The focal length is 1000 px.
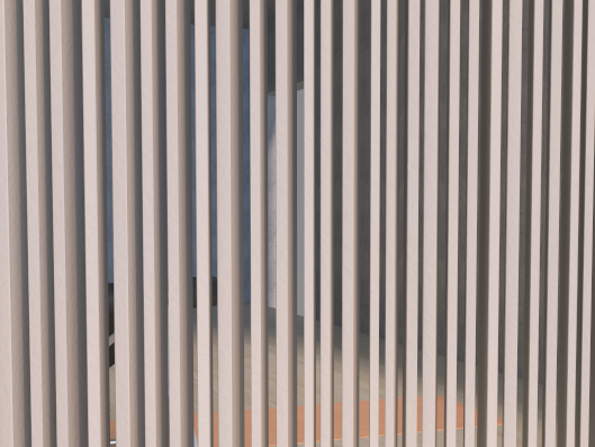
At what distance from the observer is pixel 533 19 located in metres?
1.26

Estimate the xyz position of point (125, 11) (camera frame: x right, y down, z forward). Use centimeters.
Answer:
(-18, -22, 108)

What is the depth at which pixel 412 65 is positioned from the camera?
120 cm

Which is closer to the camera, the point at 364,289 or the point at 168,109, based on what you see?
the point at 168,109

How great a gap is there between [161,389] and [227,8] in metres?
0.43

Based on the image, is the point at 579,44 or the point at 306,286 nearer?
the point at 306,286

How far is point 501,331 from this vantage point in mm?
5648

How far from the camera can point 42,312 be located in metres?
1.06

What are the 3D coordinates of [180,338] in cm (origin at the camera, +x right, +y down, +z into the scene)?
(-13, 13, 111)

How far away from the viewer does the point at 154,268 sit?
1.09 m

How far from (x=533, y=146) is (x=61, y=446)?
2.20 ft

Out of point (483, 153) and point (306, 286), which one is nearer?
point (306, 286)

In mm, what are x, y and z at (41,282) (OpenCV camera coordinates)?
(-266, 62, 1055)

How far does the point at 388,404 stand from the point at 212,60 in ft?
30.2

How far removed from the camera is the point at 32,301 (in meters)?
1.05

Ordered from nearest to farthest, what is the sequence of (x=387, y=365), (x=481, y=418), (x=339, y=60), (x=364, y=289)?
(x=387, y=365), (x=481, y=418), (x=364, y=289), (x=339, y=60)

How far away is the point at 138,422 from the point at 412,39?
55 centimetres

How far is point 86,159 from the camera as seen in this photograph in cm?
107

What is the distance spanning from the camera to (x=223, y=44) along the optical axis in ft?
3.66

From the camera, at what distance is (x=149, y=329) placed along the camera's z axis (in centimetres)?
109

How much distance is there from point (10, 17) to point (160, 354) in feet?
1.27

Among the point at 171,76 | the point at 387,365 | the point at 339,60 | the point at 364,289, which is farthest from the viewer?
the point at 339,60

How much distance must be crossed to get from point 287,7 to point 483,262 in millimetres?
405
